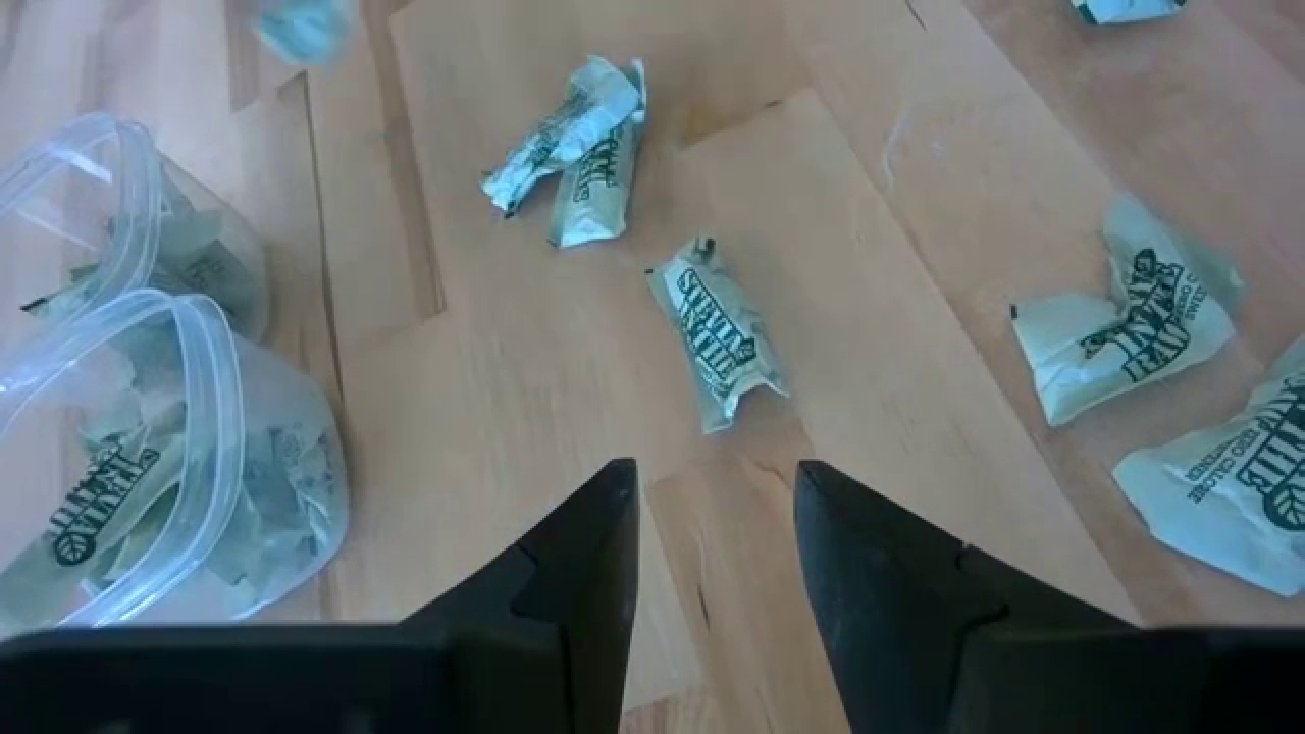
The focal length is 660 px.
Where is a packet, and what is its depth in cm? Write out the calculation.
Position in the image: (704, 304)
Endpoints: (684, 343), (760, 314)
Size in the image = sqrt((760 - 684)^2 + (343 - 314)^2) = 81 px
Physical size: about 2.1 cm
Distance = focal length * physical size / size in the image = 660 * 2.1 / 81 = 17.1 cm
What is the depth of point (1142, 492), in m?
0.128
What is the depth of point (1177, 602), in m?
0.124
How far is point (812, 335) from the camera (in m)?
0.167
